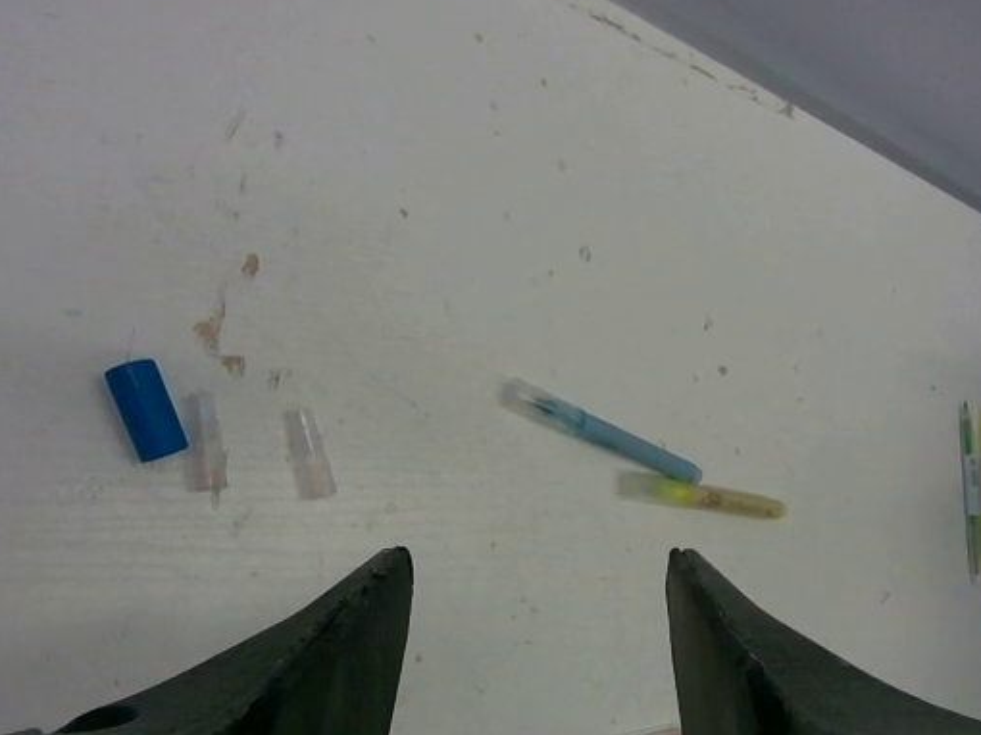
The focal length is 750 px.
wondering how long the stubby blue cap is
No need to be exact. 3 cm
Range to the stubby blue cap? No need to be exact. 23 cm
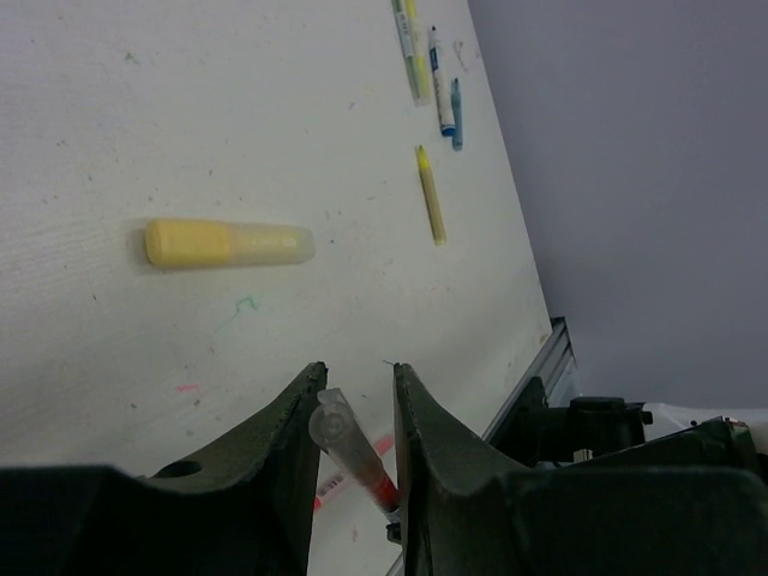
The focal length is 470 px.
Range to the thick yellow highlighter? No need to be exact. 26 cm
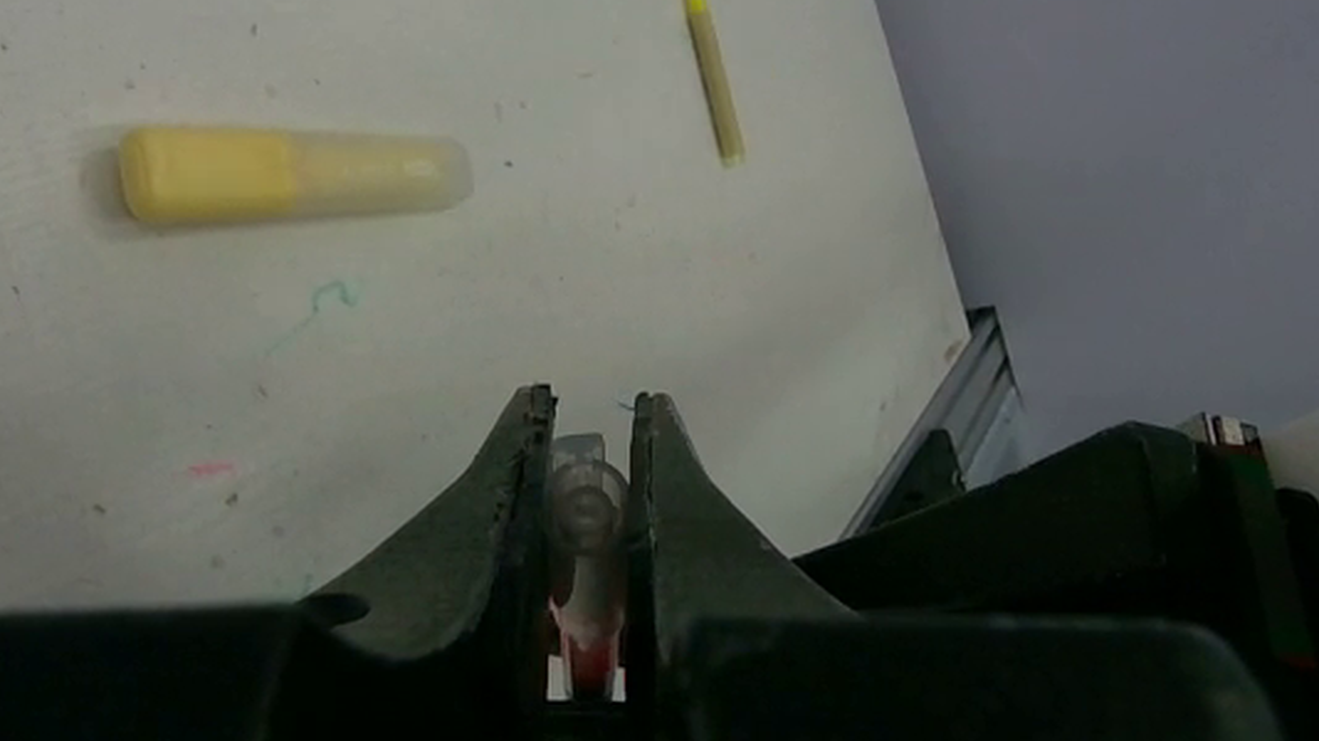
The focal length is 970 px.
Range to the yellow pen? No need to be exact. 27 cm
